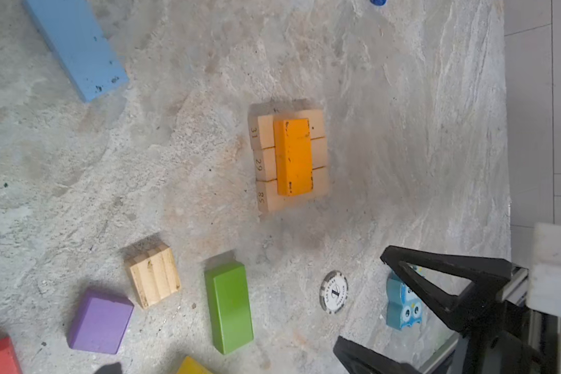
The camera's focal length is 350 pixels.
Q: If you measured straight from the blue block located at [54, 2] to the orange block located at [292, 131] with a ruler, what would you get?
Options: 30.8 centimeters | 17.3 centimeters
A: 17.3 centimeters
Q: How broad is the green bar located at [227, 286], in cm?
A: 3.1 centimeters
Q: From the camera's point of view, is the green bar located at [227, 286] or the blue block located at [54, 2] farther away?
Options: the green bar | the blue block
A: the green bar
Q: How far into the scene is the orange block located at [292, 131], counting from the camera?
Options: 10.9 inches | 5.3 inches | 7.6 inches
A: 10.9 inches
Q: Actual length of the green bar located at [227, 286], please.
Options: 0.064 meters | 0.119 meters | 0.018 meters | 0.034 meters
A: 0.064 meters
